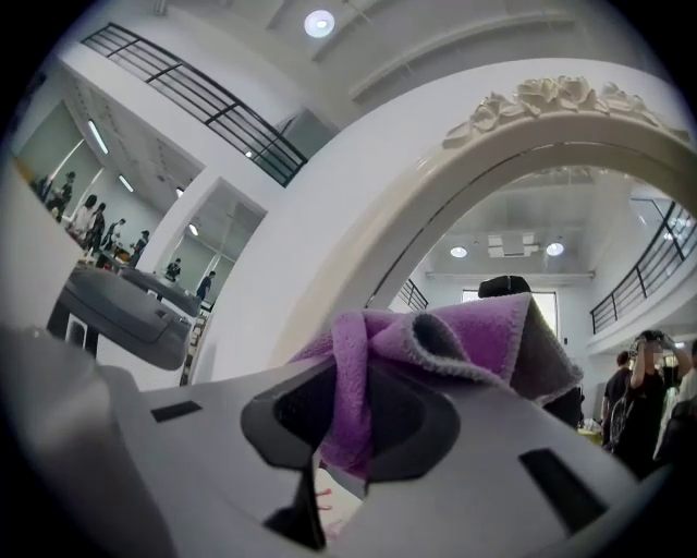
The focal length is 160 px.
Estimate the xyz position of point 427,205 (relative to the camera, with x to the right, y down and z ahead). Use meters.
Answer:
(0.065, -0.062, 0.129)

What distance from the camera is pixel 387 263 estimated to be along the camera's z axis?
13.7 centimetres

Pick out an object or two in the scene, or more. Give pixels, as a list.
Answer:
- purple fleece cloth (459, 338)

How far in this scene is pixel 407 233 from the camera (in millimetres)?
135

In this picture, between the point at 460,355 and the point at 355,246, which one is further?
the point at 355,246

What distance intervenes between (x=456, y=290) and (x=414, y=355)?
613.5 cm

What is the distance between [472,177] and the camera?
120 millimetres

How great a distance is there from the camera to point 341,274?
130mm

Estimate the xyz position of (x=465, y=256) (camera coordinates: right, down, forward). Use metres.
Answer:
(3.844, -0.692, 4.908)

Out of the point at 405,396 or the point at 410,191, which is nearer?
the point at 405,396

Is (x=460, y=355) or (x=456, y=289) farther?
(x=456, y=289)

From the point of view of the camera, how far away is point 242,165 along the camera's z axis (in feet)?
5.820

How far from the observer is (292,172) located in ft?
7.747

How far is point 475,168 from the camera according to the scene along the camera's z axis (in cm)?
11.5

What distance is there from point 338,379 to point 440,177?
17.3 cm

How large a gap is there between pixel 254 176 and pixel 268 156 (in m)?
0.636

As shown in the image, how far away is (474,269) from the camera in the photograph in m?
4.652

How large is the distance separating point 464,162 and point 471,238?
6.091m
